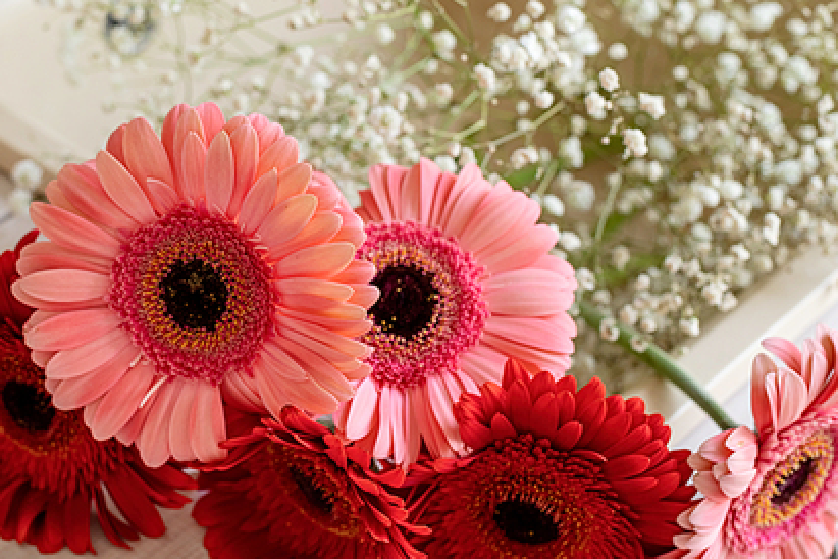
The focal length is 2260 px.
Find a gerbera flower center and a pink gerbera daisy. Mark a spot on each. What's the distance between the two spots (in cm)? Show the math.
Gerbera flower center: pixel (194, 294), depth ≈ 63.7 cm
Pink gerbera daisy: pixel (194, 284), depth ≈ 63.7 cm
Gap across the image ≈ 0.3 cm
Depth gap = 63.7 - 63.7 = 0.0 cm
Distance = √(gap across the image² + depth gap²) = √(0.3² + 0.0²) = 0.3 cm
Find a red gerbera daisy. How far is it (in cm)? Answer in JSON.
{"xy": [11, 419], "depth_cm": 69.0}
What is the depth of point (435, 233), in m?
0.668
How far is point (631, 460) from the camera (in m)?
0.633
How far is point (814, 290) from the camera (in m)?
0.809
